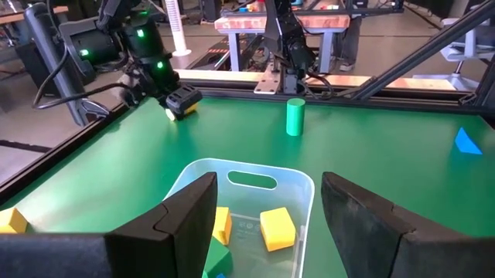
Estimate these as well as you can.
**left or right of the gripper, the blue block at <466, 146>?**
right

**Forward gap along the gripper's axis between gripper tips and the blue block at <466, 146>? I need it in metres. Leave out the unit.**
0.260

